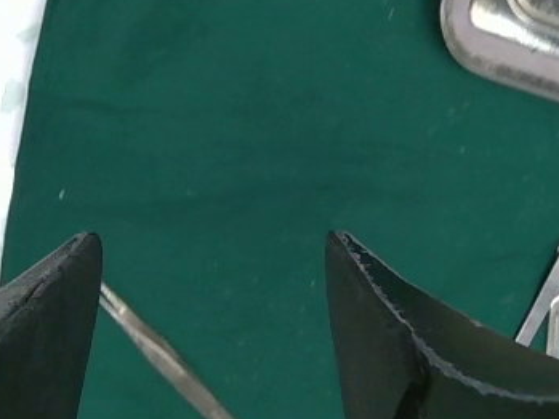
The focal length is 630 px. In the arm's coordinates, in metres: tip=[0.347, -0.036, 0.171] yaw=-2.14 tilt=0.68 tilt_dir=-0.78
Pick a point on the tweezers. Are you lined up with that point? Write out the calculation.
Tweezers: at (162, 355)
Going straight down, the gripper lands at: (171, 130)
Gap right in the picture ~ -0.006 m
Gap up in the picture ~ -0.118 m
Picture right, in the arm's axes = (cos(yaw), sin(yaw)) = (cos(-2.14), sin(-2.14)) = (-0.539, -0.842)
Picture up, in the arm's axes = (-sin(yaw), cos(yaw)) = (0.842, -0.539)
Move = gap right * picture right + gap up * picture up = -0.006 * (-0.539, -0.842) + (-0.118) * (0.842, -0.539) = (-0.096, 0.069) m
New position = tip + move = (0.347, -0.036) + (-0.096, 0.069) = (0.251, 0.033) m
Length of the move = sqrt((-0.096)**2 + 0.069**2) = 0.118 m
Lined up (within 0.02 m)? 0.118 >= 0.02, so no
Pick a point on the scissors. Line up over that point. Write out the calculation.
Scissors: at (550, 303)
Going straight down, the gripper lands at: (171, 130)
Gap right in the picture ~ 0.216 m
Gap up in the picture ~ -0.106 m
Picture right, in the arm's axes = (cos(yaw), sin(yaw)) = (cos(-2.14), sin(-2.14)) = (-0.539, -0.842)
Picture up, in the arm's axes = (-sin(yaw), cos(yaw)) = (0.842, -0.539)
Move = gap right * picture right + gap up * picture up = 0.216 * (-0.539, -0.842) + (-0.106) * (0.842, -0.539) = (-0.206, -0.125) m
New position = tip + move = (0.347, -0.036) + (-0.206, -0.125) = (0.141, -0.161) m
Length of the move = sqrt((-0.206)**2 + (-0.125)**2) = 0.241 m
Lined up before the move (within 0.02 m)? 0.241 >= 0.02, so no
